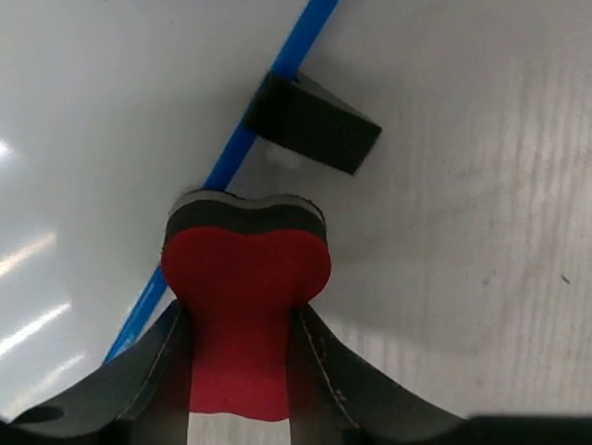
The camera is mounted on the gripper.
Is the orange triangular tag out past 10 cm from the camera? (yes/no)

no orange triangular tag in view

Looking at this photo, what's the depth of the red bone-shaped eraser in cm? Just the number.

13.2

